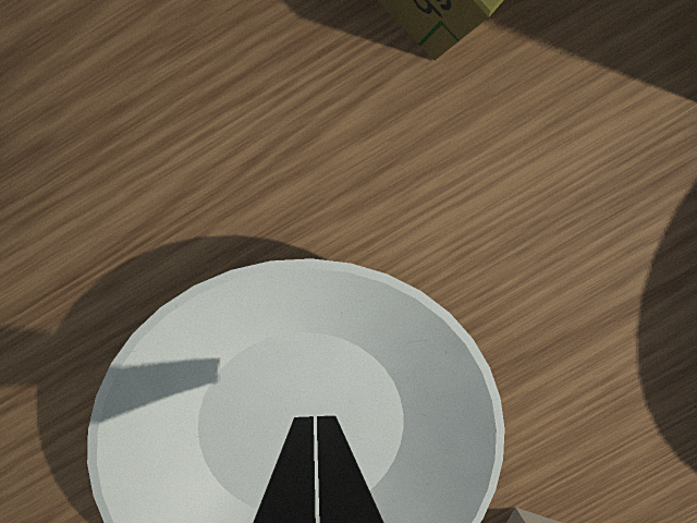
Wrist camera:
<question>Straight-line distance, point (406, 4) to the plate at (278, 363)?</question>
<answer>I'd say 0.125 metres.</answer>
<question>How far into the scene is the plate at (278, 363), counting from the camera?</question>
<answer>It's about 0.154 metres away.</answer>
<question>I need to know which is nearer the camera, point (406, 4) or point (437, 177).</question>
<answer>Point (406, 4).</answer>
<question>What is the depth value of point (151, 158)?</question>
<answer>0.138 metres, roughly.</answer>
<question>Along the viewing direction, how far away is point (174, 465)?</question>
<answer>The camera is 0.152 metres from point (174, 465).</answer>
<question>From this vantage point, how far off is point (595, 453)?</question>
<answer>Somewhere near 0.185 metres.</answer>
